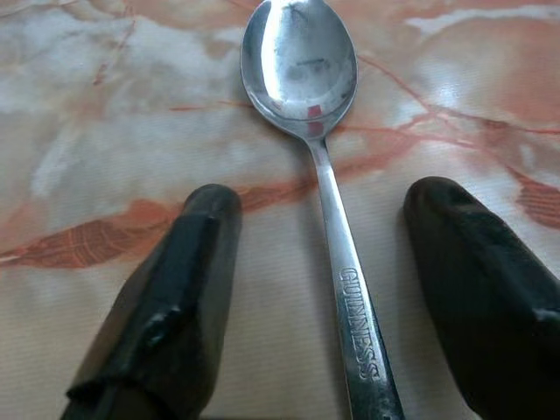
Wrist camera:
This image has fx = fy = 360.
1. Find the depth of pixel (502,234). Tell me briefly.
About 6.9 centimeters from the camera.
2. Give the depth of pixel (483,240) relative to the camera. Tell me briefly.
Its depth is about 6.9 centimeters.
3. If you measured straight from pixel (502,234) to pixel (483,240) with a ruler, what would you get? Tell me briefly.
Roughly 0.4 centimeters in a straight line.
